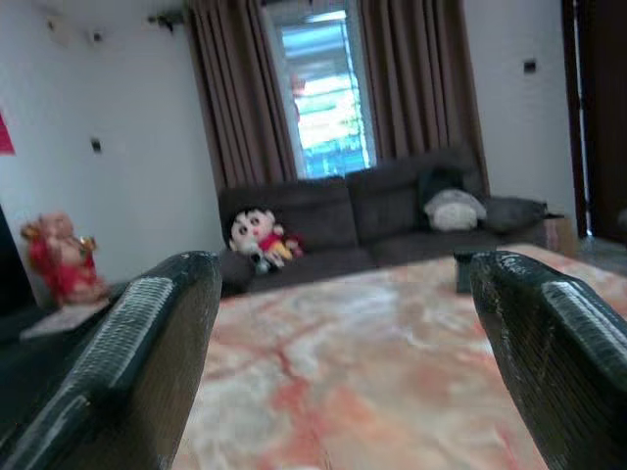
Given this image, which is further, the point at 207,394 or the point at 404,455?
the point at 207,394

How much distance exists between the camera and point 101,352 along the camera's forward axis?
57 millimetres

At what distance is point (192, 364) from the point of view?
79mm

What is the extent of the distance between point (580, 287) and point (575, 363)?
0.015 m

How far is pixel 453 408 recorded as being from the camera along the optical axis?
1.281ft

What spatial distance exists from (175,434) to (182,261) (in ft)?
0.107

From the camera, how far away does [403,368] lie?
47.7 cm

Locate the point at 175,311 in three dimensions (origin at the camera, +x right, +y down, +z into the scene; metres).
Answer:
(-0.024, 0.013, 0.068)

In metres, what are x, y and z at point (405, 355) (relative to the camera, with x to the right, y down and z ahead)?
(0.112, 0.152, 0.503)

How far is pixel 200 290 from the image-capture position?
0.266 ft

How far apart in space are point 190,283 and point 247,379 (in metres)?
0.484

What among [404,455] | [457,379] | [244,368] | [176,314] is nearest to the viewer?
[176,314]

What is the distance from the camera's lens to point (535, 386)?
0.075 meters

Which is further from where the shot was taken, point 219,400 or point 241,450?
point 219,400

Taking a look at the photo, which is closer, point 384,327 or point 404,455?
point 404,455

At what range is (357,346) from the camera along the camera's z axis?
0.552 meters

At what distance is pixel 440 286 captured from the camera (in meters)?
0.707

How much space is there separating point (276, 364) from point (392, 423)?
0.202m

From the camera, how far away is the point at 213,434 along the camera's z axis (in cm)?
42.3

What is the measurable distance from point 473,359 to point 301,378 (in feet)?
0.681

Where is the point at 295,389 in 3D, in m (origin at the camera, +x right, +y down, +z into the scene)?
(-0.025, 0.185, 0.478)

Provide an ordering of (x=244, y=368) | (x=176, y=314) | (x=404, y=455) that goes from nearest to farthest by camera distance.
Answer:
(x=176, y=314), (x=404, y=455), (x=244, y=368)

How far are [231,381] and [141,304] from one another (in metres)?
0.499
